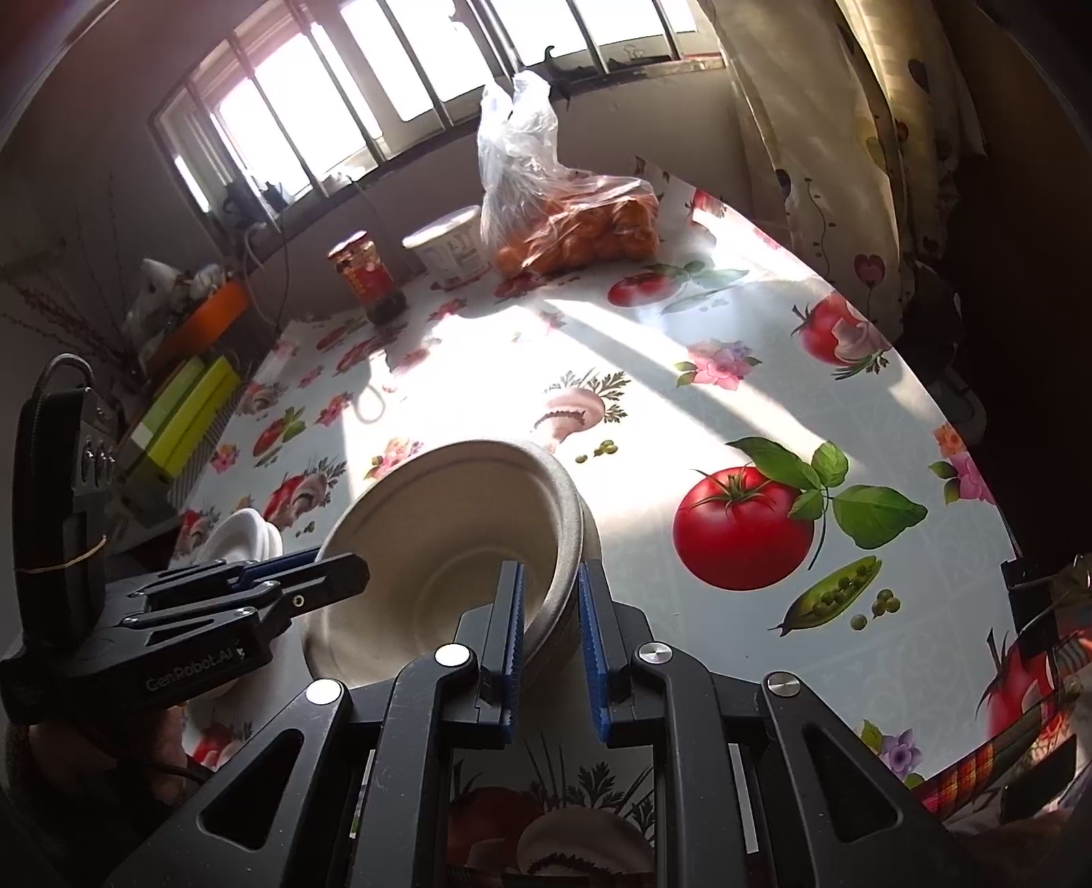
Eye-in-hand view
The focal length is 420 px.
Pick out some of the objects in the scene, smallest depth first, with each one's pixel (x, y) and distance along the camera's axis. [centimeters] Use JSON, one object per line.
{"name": "plastic bag of oranges", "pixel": [541, 216], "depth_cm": 42.3}
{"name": "white plastic lid", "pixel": [443, 225], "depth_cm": 49.0}
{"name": "glass jar", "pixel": [357, 258], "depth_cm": 49.2}
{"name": "white plastic tub", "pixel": [450, 248], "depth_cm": 49.7}

